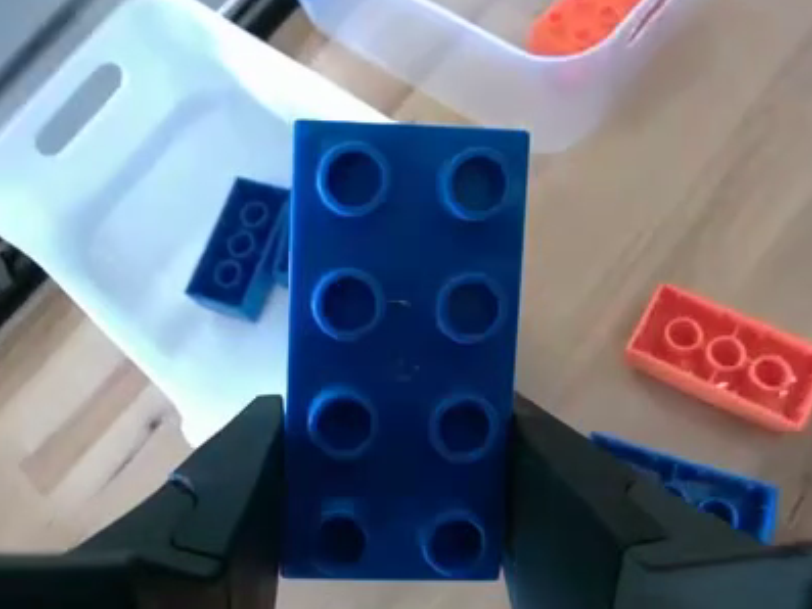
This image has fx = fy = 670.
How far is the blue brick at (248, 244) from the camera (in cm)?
33.3
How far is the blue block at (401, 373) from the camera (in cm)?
8.9
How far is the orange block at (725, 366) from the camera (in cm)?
25.7
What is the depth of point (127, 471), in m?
0.321
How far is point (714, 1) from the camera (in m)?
0.321
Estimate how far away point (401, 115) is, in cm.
34.5
